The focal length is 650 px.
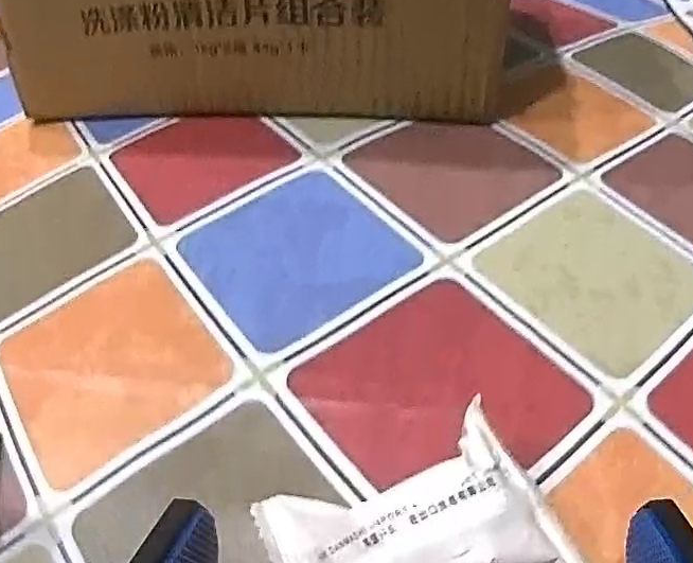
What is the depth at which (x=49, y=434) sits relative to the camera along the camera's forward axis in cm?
17.7

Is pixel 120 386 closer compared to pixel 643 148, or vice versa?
pixel 120 386

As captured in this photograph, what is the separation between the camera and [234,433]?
17.6cm

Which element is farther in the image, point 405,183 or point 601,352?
point 405,183

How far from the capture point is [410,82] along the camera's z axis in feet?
0.85

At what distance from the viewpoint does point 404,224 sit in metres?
0.23

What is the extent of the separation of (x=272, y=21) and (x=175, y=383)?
147mm

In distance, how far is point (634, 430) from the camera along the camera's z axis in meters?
0.17

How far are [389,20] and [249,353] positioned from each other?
0.14m

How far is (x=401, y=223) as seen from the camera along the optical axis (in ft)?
0.76

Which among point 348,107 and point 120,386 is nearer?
point 120,386

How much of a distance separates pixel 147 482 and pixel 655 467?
0.14 metres

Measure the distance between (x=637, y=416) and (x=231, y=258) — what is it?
14.1 cm

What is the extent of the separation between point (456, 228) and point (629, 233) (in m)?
0.07

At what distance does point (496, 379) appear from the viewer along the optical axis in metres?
0.18

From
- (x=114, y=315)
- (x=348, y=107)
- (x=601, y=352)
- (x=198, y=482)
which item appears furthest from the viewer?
(x=348, y=107)

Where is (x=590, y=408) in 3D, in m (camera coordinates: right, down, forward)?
(0.069, 0.036, 0.173)

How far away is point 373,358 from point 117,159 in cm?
15.6

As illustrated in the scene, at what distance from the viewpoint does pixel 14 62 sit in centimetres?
27.2

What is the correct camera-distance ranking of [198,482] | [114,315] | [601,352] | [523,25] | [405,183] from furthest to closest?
1. [523,25]
2. [405,183]
3. [114,315]
4. [601,352]
5. [198,482]

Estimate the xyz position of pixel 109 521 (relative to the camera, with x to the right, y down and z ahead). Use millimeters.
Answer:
(-64, 62, 158)

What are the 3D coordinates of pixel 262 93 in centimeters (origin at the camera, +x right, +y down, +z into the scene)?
(-3.7, -8.1, 27.5)

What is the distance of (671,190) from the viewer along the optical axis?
9.49 inches
